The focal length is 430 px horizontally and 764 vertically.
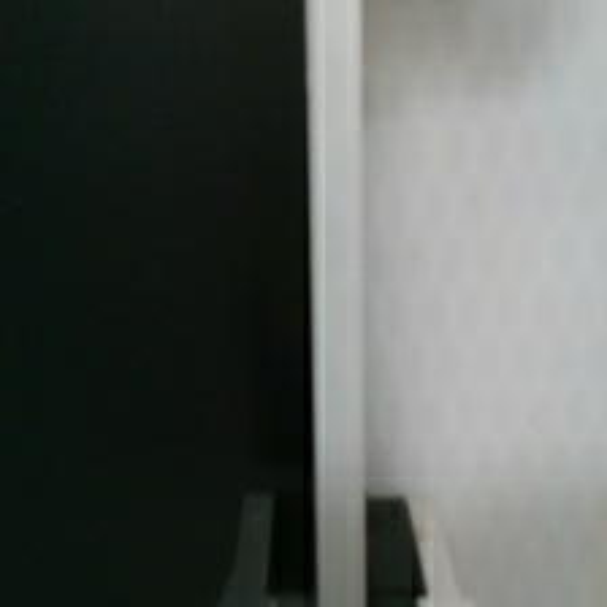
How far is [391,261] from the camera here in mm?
83

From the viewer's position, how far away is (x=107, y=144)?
84 millimetres

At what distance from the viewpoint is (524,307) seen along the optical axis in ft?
0.274

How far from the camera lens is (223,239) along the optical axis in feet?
0.275

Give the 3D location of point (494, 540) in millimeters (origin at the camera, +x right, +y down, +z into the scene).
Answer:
(39, 28, 89)

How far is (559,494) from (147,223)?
3.48 inches

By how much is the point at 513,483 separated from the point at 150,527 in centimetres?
7.6

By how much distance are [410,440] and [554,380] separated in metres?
0.029

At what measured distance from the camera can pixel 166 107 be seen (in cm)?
8.3

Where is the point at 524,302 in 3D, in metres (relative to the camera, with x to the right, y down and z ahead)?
(0.042, 0.000, 0.083)

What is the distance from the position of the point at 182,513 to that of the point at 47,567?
31mm

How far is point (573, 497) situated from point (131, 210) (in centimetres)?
9.5

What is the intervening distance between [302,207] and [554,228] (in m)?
0.048

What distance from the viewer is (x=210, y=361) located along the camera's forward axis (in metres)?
0.086

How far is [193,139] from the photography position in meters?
0.083

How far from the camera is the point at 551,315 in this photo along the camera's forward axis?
8.4 cm

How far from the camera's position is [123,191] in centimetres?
8.5

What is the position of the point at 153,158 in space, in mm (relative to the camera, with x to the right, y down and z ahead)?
(-30, -15, 83)
